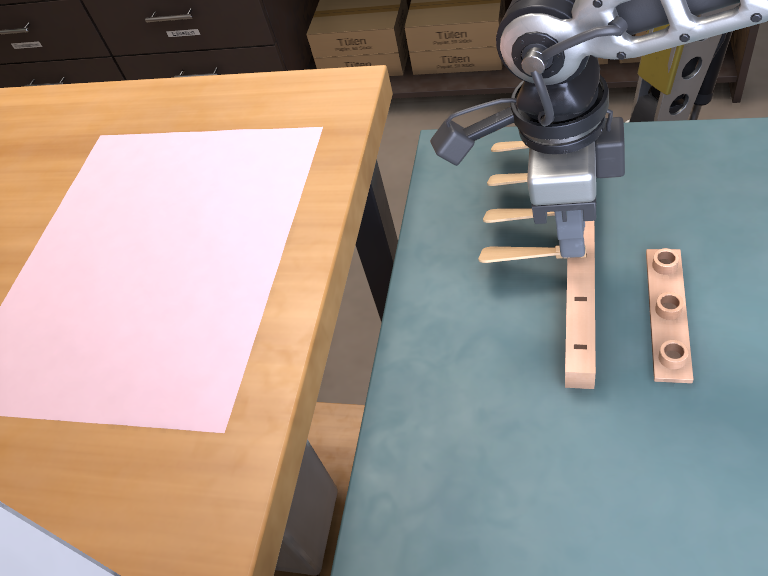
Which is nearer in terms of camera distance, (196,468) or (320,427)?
(196,468)

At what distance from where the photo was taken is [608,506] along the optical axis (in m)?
0.54

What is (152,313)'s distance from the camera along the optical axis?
61.4 centimetres

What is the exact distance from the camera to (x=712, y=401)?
22.71 inches

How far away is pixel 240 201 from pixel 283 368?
201 millimetres

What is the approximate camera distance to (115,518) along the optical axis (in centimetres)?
50.2

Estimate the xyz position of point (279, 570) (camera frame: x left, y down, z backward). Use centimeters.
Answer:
(16.3, 44.2, -111.6)

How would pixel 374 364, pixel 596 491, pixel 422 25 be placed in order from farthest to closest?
pixel 422 25, pixel 374 364, pixel 596 491

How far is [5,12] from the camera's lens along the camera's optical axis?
6.765 feet

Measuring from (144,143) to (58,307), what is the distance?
216 mm

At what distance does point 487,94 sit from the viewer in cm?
211.7

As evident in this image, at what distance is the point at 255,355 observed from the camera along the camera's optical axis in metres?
0.57

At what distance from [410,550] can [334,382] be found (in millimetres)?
1064

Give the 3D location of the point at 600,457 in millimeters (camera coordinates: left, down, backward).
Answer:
(-172, 134, -566)

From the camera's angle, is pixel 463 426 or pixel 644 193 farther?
pixel 644 193

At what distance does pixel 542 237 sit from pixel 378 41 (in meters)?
1.49

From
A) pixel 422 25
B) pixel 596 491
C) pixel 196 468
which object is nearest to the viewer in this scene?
pixel 196 468

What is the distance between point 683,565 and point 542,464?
0.397 ft

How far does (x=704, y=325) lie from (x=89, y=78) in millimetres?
2102

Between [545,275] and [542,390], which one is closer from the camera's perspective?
[542,390]

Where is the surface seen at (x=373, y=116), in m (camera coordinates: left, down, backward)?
(0.011, -0.174, -0.723)

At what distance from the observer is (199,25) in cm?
198.7

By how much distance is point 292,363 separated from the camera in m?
0.56
